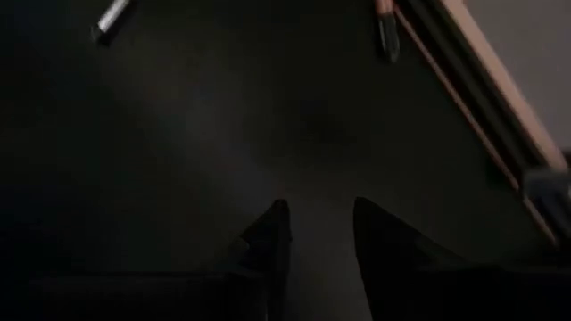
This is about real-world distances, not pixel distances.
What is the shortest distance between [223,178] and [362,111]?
0.129m

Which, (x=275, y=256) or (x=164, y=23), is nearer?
(x=275, y=256)

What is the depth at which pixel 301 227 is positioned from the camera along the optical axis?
25.4cm

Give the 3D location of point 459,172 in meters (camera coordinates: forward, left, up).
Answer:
(0.240, -0.142, -0.009)

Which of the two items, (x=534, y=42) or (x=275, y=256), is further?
(x=534, y=42)

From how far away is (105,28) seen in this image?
229 mm

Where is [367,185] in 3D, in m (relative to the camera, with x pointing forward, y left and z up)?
(0.245, -0.067, -0.020)

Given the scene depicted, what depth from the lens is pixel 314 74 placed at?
233mm

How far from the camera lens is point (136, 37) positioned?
0.234 meters

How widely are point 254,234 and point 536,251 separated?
28.7 cm

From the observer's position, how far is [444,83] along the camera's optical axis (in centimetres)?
22.8

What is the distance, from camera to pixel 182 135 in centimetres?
24.5

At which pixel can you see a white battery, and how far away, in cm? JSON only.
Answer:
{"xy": [112, 18], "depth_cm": 22.6}

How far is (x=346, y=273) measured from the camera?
0.259m

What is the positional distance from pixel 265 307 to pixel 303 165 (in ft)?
0.603

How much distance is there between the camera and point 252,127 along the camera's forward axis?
242 mm

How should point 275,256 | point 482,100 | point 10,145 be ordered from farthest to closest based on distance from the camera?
1. point 10,145
2. point 482,100
3. point 275,256

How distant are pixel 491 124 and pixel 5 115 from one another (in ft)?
1.319
